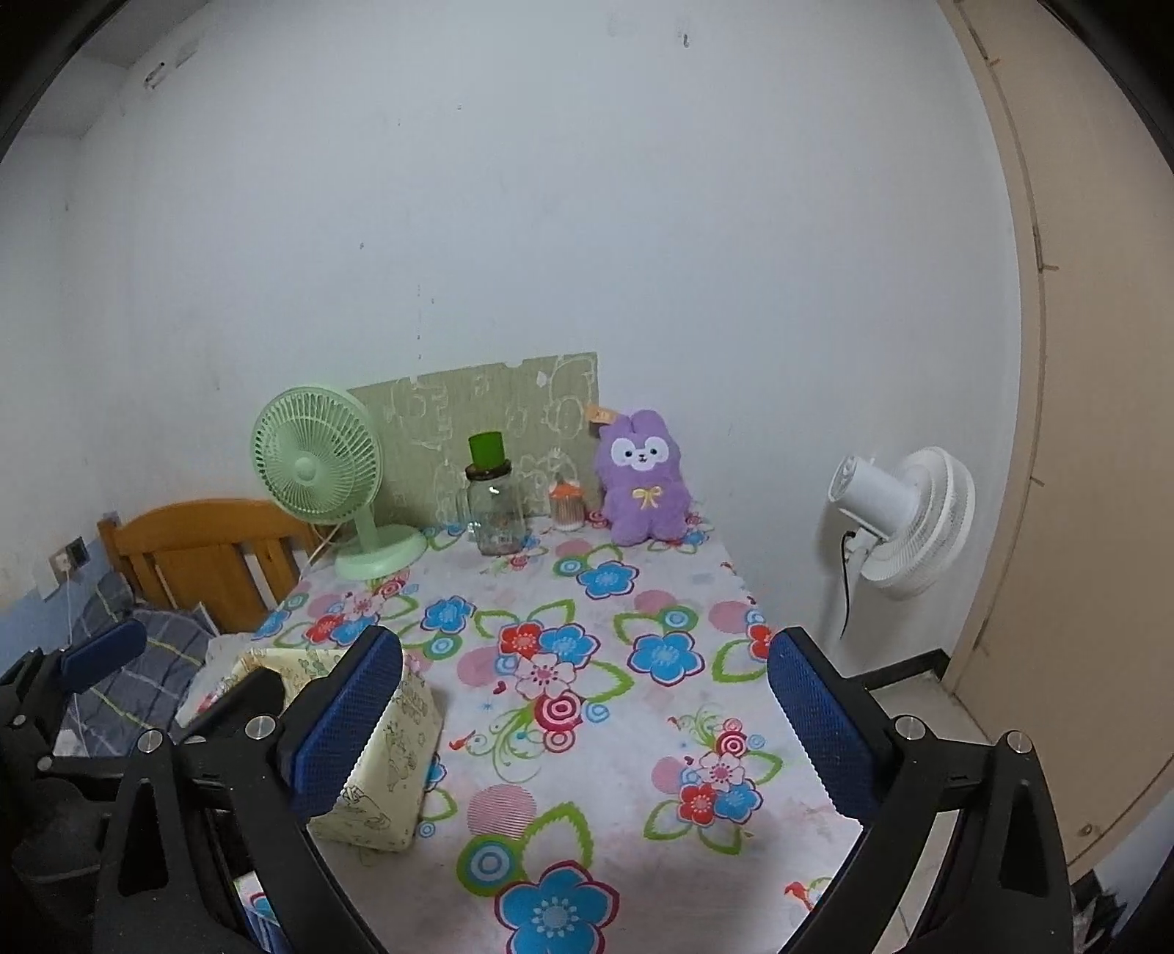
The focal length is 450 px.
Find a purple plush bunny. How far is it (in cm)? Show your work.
Position in the image: (644, 481)
Edge pixels: (601, 485), (683, 472)
Span in pixels = sqrt((683 - 601)**2 + (485 - 472)**2) = 83 px
True span ~ 13.2 cm
Depth = focal length * true span / span in pixels = 450 * 13.2 / 83 = 71.6 cm
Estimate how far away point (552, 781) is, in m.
0.328
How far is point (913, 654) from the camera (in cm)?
105.5
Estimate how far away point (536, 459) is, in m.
0.803
